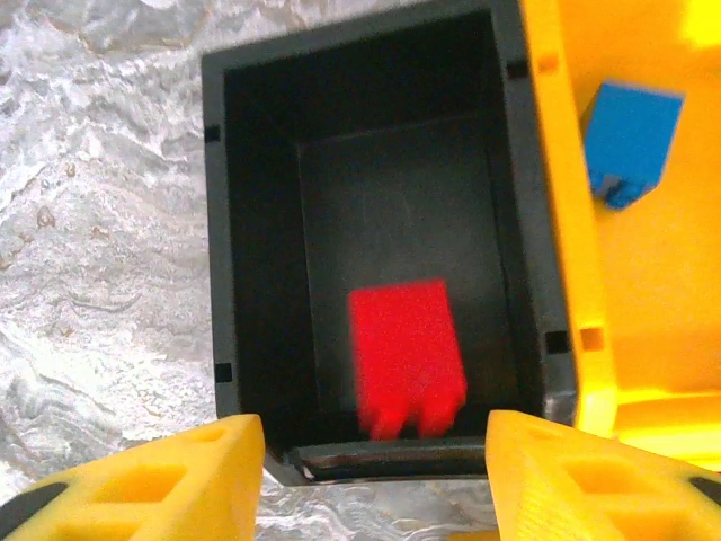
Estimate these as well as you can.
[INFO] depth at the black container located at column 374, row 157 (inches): 9.2
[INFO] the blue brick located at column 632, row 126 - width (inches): 1.2
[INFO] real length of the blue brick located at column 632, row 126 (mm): 48
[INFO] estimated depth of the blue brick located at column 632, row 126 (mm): 177
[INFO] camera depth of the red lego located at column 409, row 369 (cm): 17.8
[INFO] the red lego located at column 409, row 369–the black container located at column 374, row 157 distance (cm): 11.4
